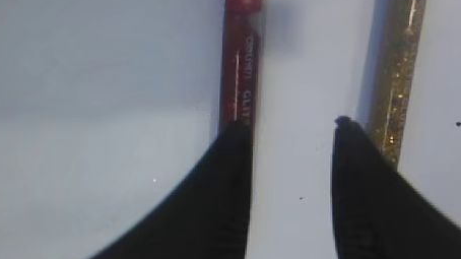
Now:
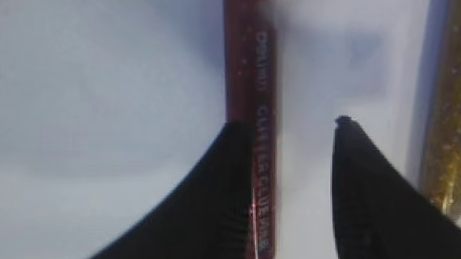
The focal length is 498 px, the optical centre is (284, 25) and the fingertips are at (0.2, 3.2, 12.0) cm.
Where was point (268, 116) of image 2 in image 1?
[251, 99]
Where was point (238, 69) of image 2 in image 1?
[231, 62]
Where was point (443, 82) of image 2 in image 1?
[379, 80]
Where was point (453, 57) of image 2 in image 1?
[385, 62]
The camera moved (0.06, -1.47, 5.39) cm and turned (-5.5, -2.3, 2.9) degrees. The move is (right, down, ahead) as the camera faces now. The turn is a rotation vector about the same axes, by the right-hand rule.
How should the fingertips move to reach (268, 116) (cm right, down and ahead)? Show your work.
Same point in image 1: (251, 99)
Lens distortion: small
Corrected for the turn = (251, 99) rotated by (5.5, 2.3, -2.9) degrees = (274, 52)
Disparity in y = 52 - 116 = -64 px
Pixels from centre = 52 - 25 = 27 px
Depth = (focal length * move down - pixels from centre * move ahead) / disparity = (498 * (-1.47) - 27 * 5.39) / (-64) = (-732.06 - 145.53) / (-64) = -877.59 / (-64) = 13.7 cm
Right of the camera = (x - centre x) * depth / focal length = (268 - 284) * 13.7 / 498 = -0.4 cm
Down from the camera = (y - centre y) * depth / focal length = (116 - 25) * 13.7 / 498 = 2.5 cm
Offset = (right, down, depth) - fingertips = (-0.4, 2.5, 13.7) - (0.2, 3.2, 12.0) = (-0.6, -0.7, 1.7) cm
Is that point where the fingertips would close? no
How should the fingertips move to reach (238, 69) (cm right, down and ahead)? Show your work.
Same point in image 1: (231, 62)
Lens distortion: small
Corrected for the turn = (231, 62) rotated by (5.5, 2.3, -2.9) degrees = (252, 16)
Disparity in y = 16 - 69 = -53 px
Pixels from centre = 16 - 25 = -9 px
Depth = (focal length * move down - pixels from centre * move ahead) / disparity = (498 * (-1.47) - (-9) * 5.39) / (-53) = (-732.06 - (-48.51)) / (-53) = -683.55 / (-53) = 12.9 cm
Right of the camera = (x - centre x) * depth / focal length = (238 - 284) * 12.9 / 498 = -1.2 cm
Down from the camera = (y - centre y) * depth / focal length = (69 - 25) * 12.9 / 498 = 1.1 cm
Offset = (right, down, depth) - fingertips = (-1.2, 1.1, 12.9) - (0.2, 3.2, 12.0) = (-1.4, -2.1, 0.9) cm
Is that point where the fingertips would close? no
